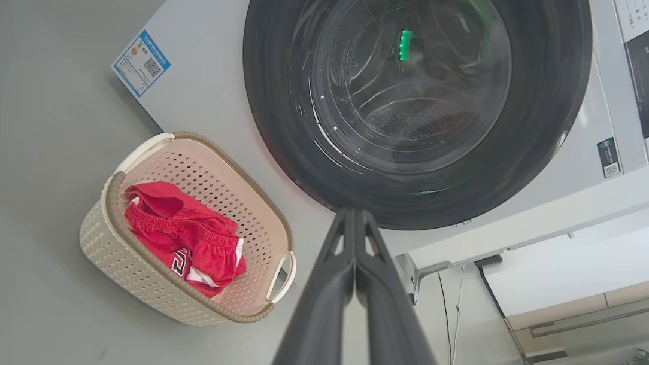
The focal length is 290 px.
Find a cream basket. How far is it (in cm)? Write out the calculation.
Pixel: (179, 158)
Edges: (144, 301), (246, 174)
Apparent size = sqrt((246 - 144)**2 + (301 - 174)**2) = 163 px
True size ~ 23.4 cm
Depth = focal length * true size / apparent size = 290 * 23.4 / 163 = 41.6 cm
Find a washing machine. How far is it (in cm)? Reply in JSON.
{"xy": [434, 91], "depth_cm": 45.5}
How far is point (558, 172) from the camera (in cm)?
45.4
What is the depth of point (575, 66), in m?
0.342
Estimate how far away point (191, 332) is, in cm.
45.2
